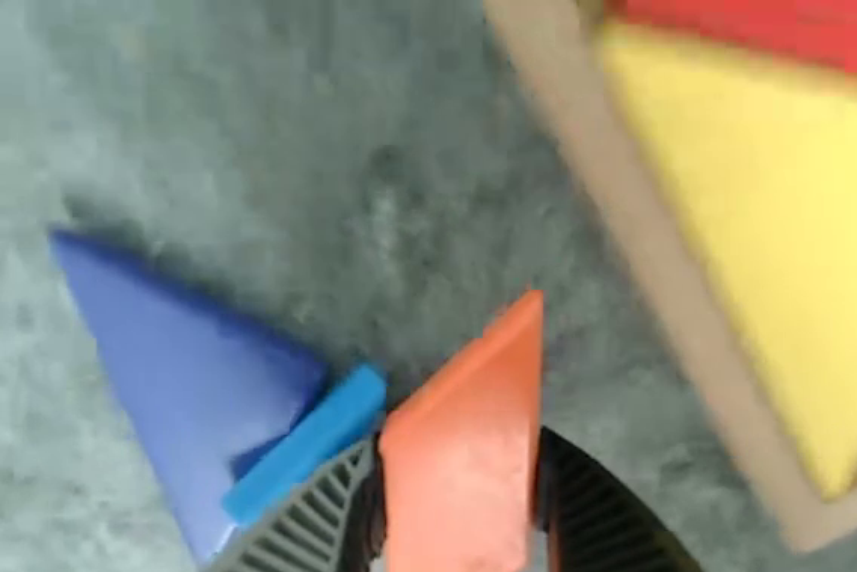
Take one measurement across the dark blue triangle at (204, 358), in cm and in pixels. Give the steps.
Physical size ≈ 2.9 cm
Opposite edges: (118, 401), (271, 326)
Apparent size = √((271 − 118)² + (401 − 326)²) = 170 px
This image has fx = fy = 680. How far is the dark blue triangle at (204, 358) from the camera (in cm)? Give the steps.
Depth = focal length × physical size / apparent size = 680 × 2.9 / 170 = 11.6 cm
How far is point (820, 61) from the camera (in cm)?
9.9
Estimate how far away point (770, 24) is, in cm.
9.6
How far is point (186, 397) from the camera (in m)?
0.118
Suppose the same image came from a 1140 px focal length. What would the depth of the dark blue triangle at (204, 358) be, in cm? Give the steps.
Depth = focal length × physical size / apparent size = 1140 × 2.9 / 170 = 19.4 cm
